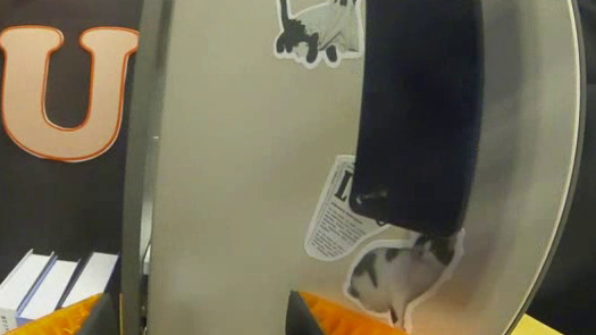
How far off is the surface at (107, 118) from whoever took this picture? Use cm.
62.5
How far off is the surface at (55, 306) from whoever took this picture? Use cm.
29.5
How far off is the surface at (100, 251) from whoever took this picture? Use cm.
69.3
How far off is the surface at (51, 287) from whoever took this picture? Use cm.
32.5
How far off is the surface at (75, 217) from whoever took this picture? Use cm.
65.9
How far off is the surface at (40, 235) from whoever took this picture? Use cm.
64.9
